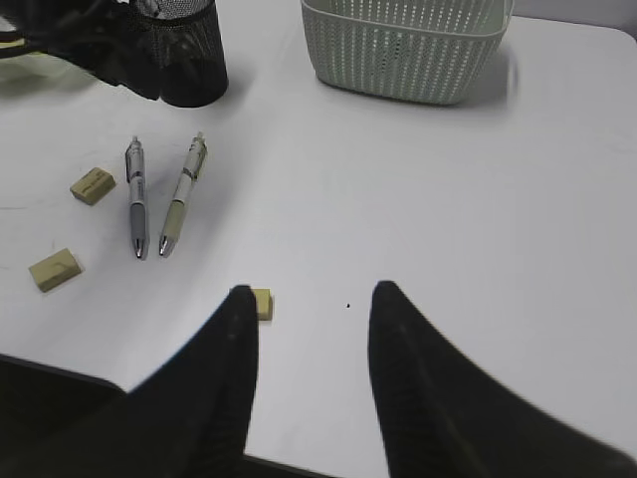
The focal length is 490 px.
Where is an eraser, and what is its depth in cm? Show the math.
Pixel: (58, 268)
Edge pixels: (49, 258), (61, 283)
Size in the image = sqrt((61 - 49)^2 + (283 - 258)^2) = 28 px
Actual size ≈ 2.2 cm
Depth = focal length * actual size / size in the image = 490 * 2.2 / 28 = 38.5 cm
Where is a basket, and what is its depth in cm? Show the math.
Pixel: (410, 50)
Edge pixels: (309, 52), (494, 52)
Size in the image = 494 - 309 = 185 px
Actual size ≈ 18.5 cm
Depth = focal length * actual size / size in the image = 490 * 18.5 / 185 = 49.0 cm
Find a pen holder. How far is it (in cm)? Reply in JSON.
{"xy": [182, 39], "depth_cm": 46.4}
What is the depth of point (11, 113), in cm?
51.1
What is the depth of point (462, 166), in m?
0.47
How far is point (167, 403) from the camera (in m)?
0.07
